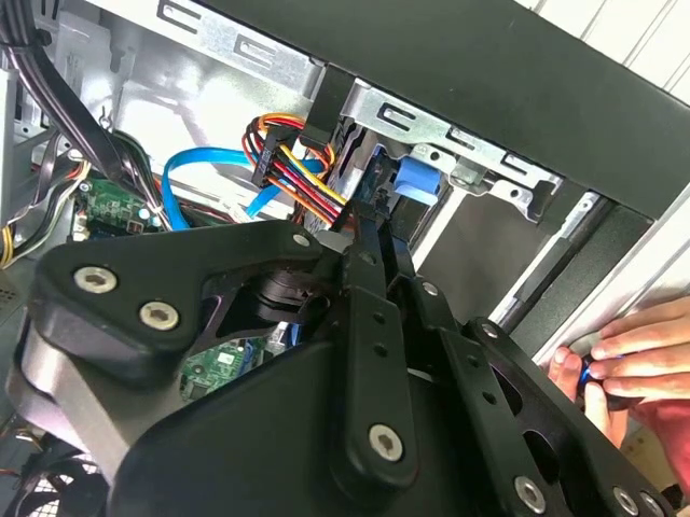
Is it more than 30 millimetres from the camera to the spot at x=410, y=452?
yes
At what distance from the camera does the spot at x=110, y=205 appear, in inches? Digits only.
12.1
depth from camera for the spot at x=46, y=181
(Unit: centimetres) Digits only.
23.0
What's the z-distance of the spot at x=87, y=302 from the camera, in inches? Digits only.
2.5
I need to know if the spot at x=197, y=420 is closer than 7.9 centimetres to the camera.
yes
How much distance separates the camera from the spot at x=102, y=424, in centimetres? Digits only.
6.3
